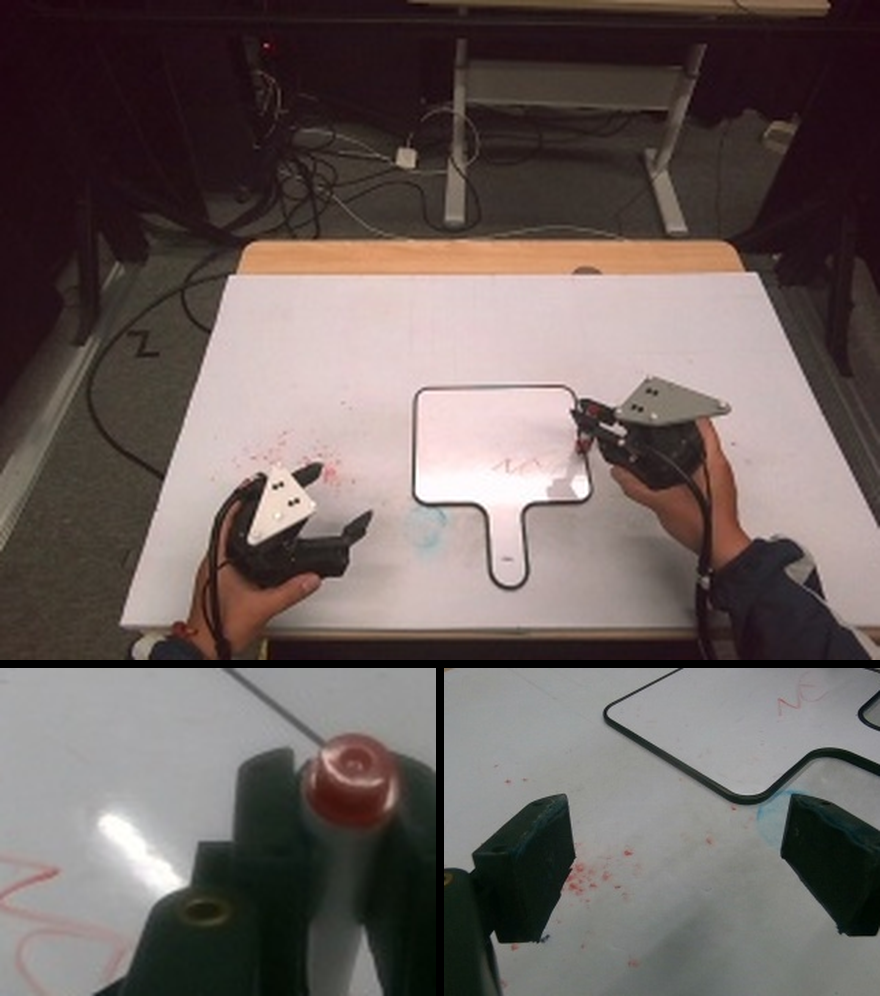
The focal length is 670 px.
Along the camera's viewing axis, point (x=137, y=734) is 234 millimetres out.
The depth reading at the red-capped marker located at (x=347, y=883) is 92 millimetres.
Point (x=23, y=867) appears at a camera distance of 198 millimetres.
